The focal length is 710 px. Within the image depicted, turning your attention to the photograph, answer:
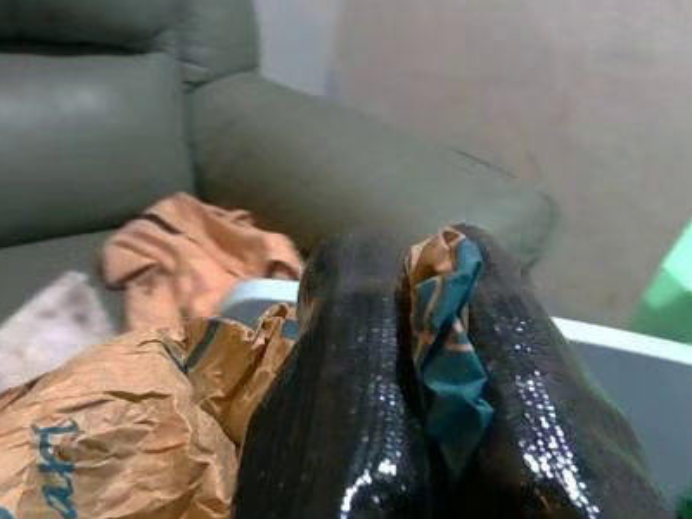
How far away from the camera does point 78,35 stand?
0.94 meters

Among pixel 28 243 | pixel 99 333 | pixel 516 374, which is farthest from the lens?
pixel 28 243

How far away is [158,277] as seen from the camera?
82.8 cm

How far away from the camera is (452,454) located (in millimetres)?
62

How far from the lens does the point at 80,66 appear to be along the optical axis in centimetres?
94.1

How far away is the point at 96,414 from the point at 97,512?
0.02 metres

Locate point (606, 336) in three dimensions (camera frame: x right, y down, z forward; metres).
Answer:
(0.186, 0.055, 0.504)

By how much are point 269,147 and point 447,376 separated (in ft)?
3.03

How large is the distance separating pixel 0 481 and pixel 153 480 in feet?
0.07

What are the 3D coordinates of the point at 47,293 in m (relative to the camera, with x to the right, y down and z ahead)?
(-0.334, 0.037, 0.797)

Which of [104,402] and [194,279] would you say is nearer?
[104,402]

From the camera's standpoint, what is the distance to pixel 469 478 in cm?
6.0

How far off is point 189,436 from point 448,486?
6.0cm

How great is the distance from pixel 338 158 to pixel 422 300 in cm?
85.4

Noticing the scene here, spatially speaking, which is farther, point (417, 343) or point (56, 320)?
point (56, 320)

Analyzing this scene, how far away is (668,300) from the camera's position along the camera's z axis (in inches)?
28.61

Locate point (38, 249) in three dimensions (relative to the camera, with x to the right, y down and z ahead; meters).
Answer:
(-0.386, -0.013, 0.891)

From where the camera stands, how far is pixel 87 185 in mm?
926

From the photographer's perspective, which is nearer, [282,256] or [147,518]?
[147,518]

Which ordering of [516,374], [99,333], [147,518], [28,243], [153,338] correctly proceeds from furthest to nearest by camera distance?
1. [28,243]
2. [99,333]
3. [153,338]
4. [147,518]
5. [516,374]

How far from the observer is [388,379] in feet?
0.21

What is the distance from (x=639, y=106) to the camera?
1071 mm

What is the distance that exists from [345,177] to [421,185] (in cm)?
10.0
